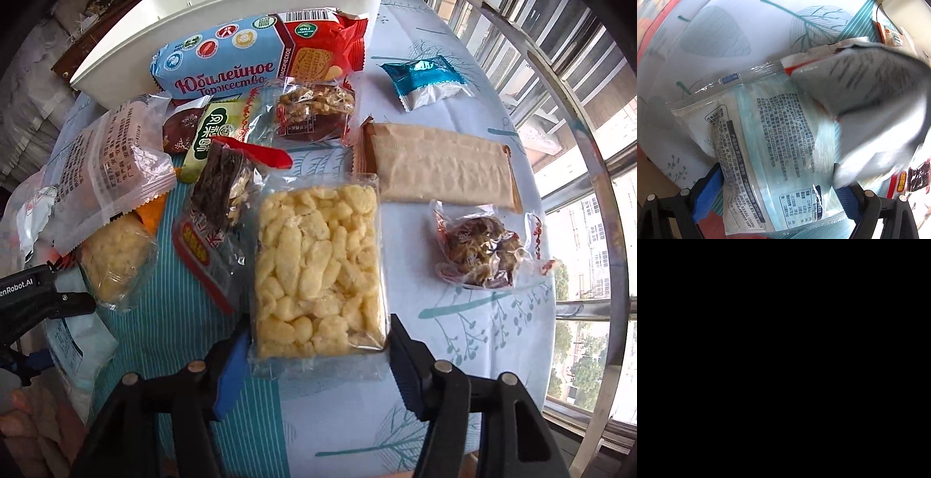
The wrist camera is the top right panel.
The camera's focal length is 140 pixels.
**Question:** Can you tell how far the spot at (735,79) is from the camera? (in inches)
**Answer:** Estimated at 4 in.

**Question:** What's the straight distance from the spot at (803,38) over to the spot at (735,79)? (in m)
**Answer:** About 0.07 m.

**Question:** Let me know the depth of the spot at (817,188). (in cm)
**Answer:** Depth: 9 cm.

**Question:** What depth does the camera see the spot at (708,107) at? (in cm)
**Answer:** That's 9 cm.

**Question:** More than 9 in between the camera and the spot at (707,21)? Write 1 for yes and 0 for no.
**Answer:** 0

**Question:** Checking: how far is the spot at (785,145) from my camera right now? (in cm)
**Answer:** Approximately 9 cm.

